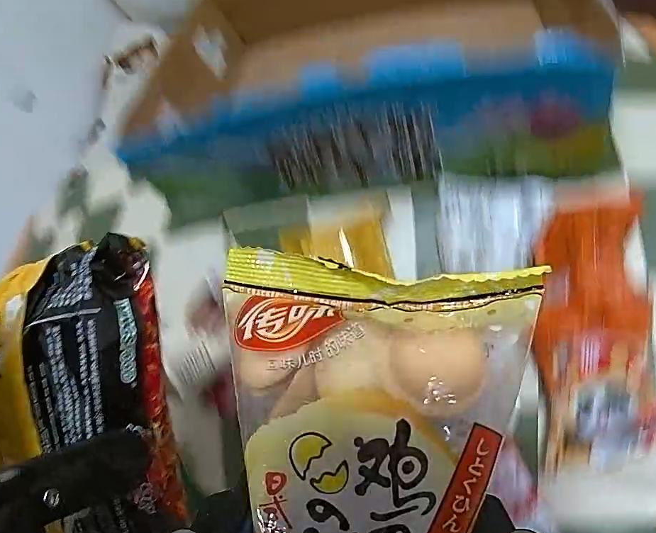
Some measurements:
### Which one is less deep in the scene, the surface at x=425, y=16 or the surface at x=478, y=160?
the surface at x=478, y=160

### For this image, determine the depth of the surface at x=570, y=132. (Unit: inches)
9 inches

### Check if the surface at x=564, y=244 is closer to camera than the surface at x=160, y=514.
no

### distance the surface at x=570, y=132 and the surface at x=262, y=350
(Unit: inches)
10 inches

